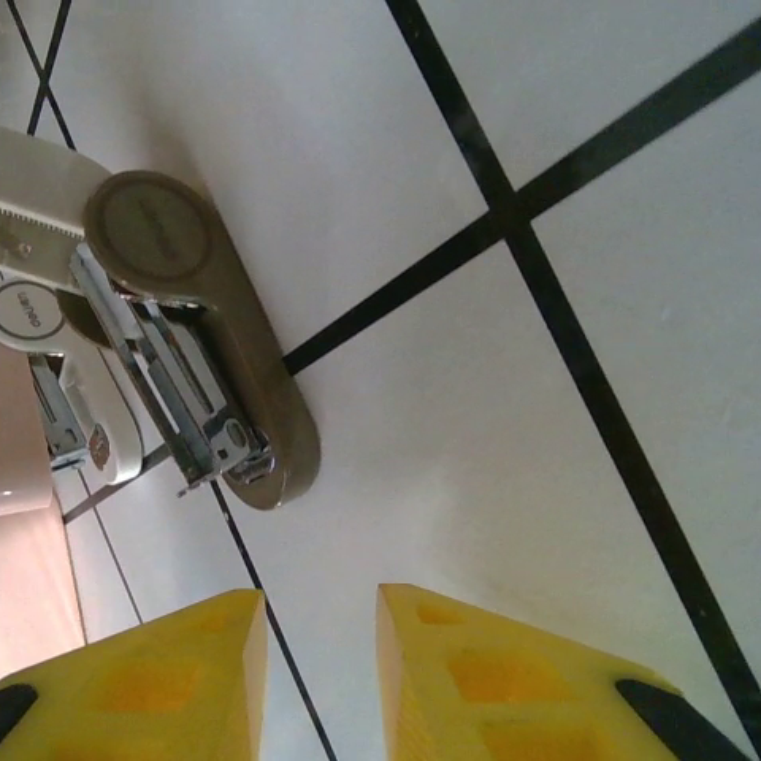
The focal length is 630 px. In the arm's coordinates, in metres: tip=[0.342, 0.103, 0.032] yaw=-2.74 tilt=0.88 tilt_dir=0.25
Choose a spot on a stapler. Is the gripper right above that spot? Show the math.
Stapler: pixel (251, 373)
Spot straight below the gripper: (410, 564)
Offset right in the image ≈ -0.031 m
Offset up in the image ≈ 0.029 m
Image right, in the arm's axes = (cos(yaw), sin(yaw)) = (cos(-2.74), sin(-2.74)) = (-0.920, -0.391)
Image up, in the arm's axes = (-sin(yaw), cos(yaw)) = (0.391, -0.920)
Move = offset right · image right + offset up · image up = -0.031 · (-0.920, -0.391) + 0.029 · (0.391, -0.920) = (0.040, -0.015) m
Target = tip + move = (0.342, 0.103) + (0.040, -0.015) = (0.382, 0.088) m
Distance to move = √(0.040² + (-0.015)²) = 0.043 m
Lined up (within 0.02 m)? 0.043 ≥ 0.02, so no
